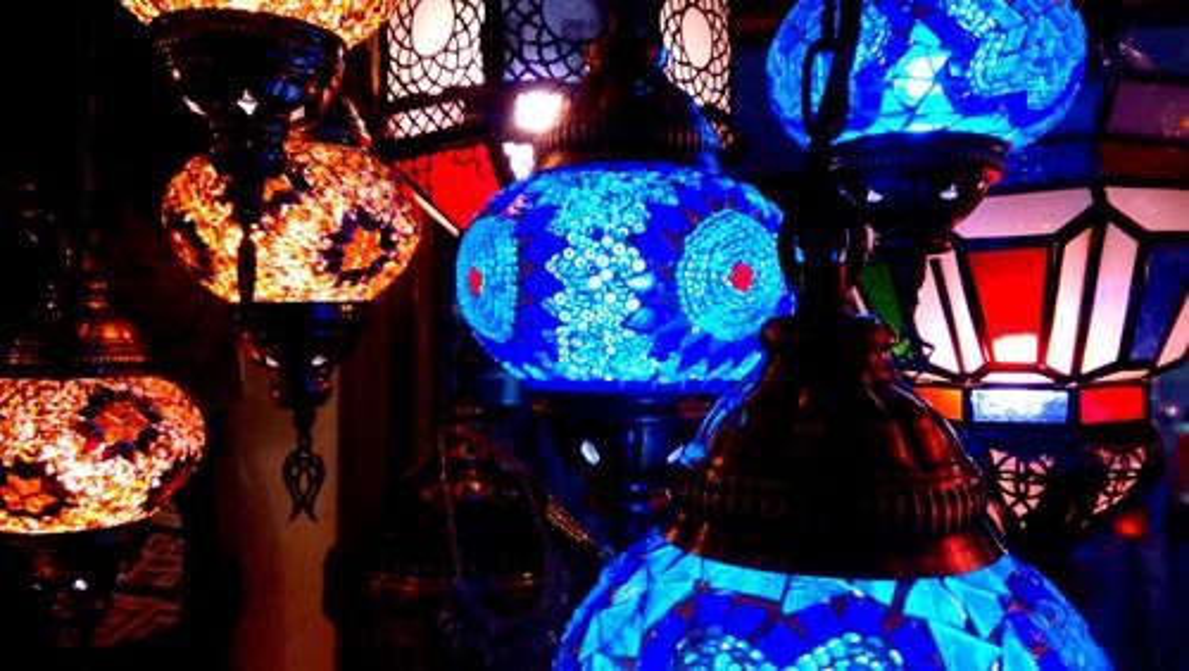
Q1. Does the red glass panel at (1011,300) or the blue mosaic lamp at (621,277) sit farther from the camera? Return JSON.
A1. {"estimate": "red glass panel"}

Q2. Does the point at (27,355) or the point at (919,39) sit farther from the camera? Return JSON.
A2. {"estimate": "point at (27,355)"}

Q3. Does the point at (695,196) or the white glass panel at (1068,303) sit farther from the camera? Return JSON.
A3. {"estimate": "white glass panel at (1068,303)"}

Q4. What's the z-distance of the stained glass lantern at (296,270) from the camera? I need it in cm. Return JSON.
A4. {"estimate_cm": 80.3}

Q5. What's the distance from my viewpoint to the point at (336,160)? I need it in cm. Return JSON.
A5. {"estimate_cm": 81.9}

